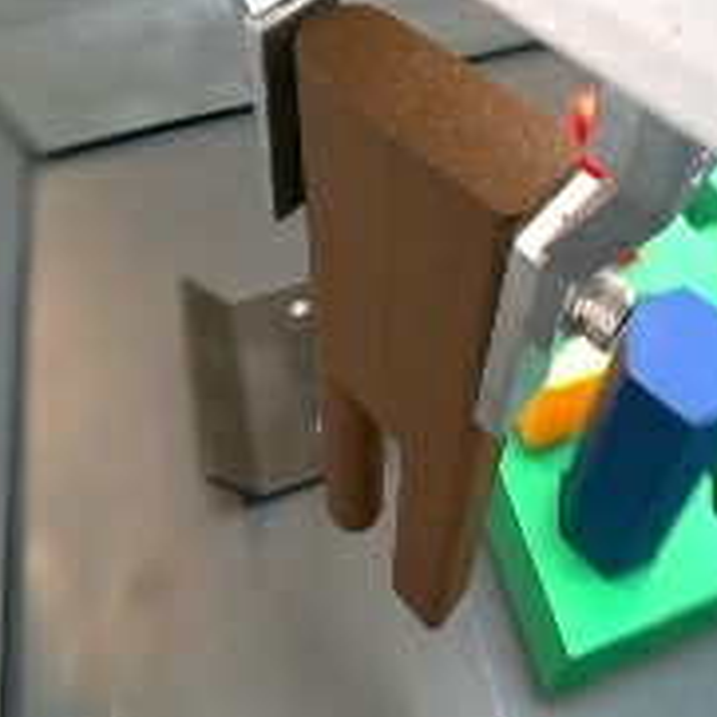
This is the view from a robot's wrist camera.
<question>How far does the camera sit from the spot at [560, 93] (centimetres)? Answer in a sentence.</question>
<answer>From where the picture was taken, the spot at [560, 93] is about 55.8 cm away.</answer>
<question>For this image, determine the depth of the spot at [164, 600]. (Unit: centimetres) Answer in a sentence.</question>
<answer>In this image, the depth of the spot at [164, 600] is roughly 34.4 cm.</answer>
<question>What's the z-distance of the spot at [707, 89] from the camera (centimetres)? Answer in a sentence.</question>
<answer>In camera coordinates, the spot at [707, 89] has a depth of 6.8 cm.</answer>
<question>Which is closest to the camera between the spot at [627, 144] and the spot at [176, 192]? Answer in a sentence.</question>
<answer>From the camera's viewpoint, the closer of the spot at [627, 144] and the spot at [176, 192] is the spot at [627, 144].</answer>
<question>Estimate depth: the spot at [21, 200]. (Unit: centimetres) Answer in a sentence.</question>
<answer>The spot at [21, 200] is at a depth of 49.8 cm.</answer>
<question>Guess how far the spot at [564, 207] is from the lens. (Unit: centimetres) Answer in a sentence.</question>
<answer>From the lens, the spot at [564, 207] is about 11.7 cm away.</answer>
